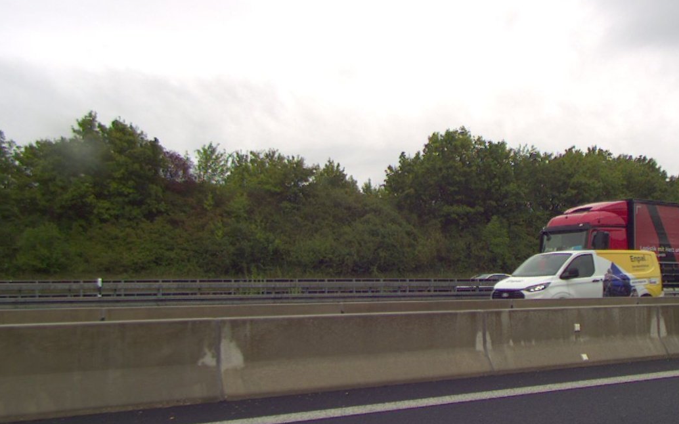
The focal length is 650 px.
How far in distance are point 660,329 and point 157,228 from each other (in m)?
42.6

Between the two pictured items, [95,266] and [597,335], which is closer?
[597,335]

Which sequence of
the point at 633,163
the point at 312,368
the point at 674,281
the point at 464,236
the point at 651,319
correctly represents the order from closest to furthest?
the point at 312,368 → the point at 651,319 → the point at 674,281 → the point at 464,236 → the point at 633,163

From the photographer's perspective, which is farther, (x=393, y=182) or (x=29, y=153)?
(x=393, y=182)

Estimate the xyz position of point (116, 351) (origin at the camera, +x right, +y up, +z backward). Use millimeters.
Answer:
(-2139, -1299, -6371)

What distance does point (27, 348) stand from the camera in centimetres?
605

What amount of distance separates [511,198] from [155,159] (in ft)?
102

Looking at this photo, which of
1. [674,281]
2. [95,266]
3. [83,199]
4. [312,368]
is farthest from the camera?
[83,199]

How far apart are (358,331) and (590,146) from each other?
76.3m

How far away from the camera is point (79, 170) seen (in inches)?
1991

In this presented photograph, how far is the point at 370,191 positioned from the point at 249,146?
38.0ft

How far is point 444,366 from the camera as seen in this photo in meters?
7.85

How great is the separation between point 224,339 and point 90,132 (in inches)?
1804

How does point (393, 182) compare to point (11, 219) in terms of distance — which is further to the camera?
point (393, 182)

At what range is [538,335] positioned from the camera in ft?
28.7

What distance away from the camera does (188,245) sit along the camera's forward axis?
48.0 m

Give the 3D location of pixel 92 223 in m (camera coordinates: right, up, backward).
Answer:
(-17.56, -0.85, -48.04)

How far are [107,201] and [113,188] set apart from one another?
1143mm

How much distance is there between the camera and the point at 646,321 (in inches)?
383

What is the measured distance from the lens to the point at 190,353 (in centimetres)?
666

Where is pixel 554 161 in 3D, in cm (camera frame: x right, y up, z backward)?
(2180, 498, -6440)

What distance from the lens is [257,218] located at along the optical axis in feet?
164

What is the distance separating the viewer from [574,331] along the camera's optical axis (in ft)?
29.7
